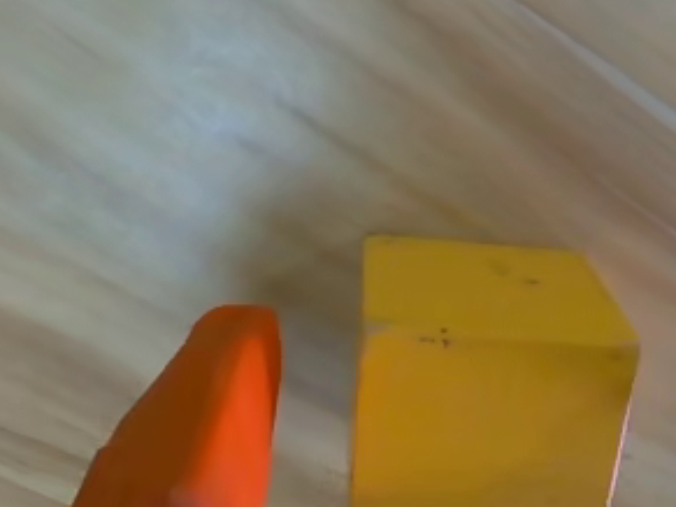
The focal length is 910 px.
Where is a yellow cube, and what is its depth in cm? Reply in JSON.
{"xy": [486, 382], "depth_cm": 12.4}
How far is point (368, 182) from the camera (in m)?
0.157
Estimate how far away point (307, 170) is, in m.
0.156
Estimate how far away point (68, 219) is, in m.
0.155
